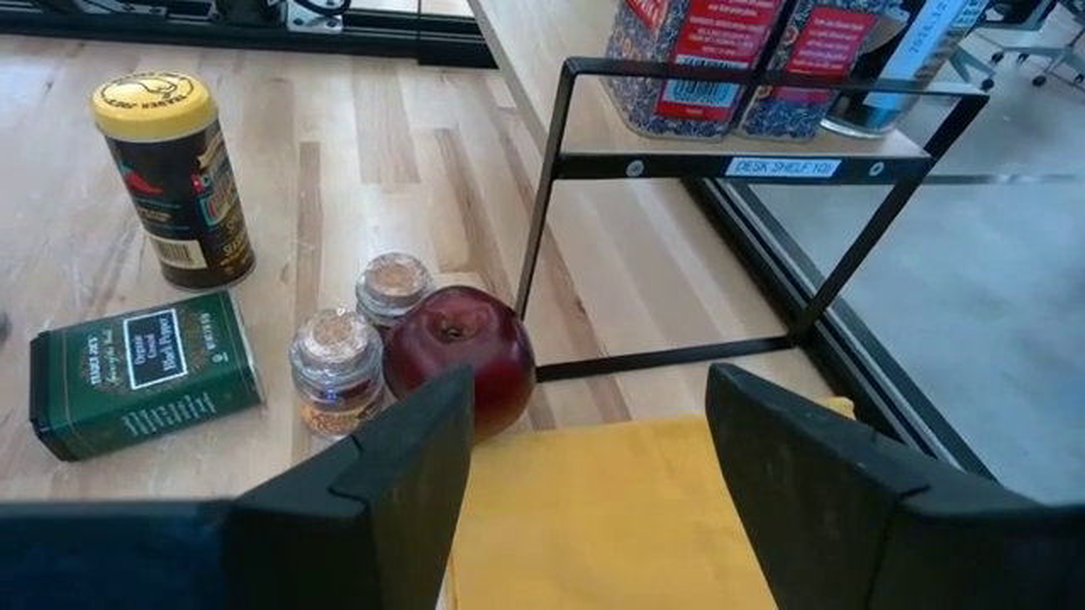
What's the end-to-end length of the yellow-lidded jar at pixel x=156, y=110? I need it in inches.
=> 4.5in
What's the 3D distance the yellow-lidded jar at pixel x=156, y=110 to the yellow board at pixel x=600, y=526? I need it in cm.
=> 27.6cm
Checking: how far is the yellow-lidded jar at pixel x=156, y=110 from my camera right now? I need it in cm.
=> 24.5cm
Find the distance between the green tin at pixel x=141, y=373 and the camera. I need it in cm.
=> 23.8cm
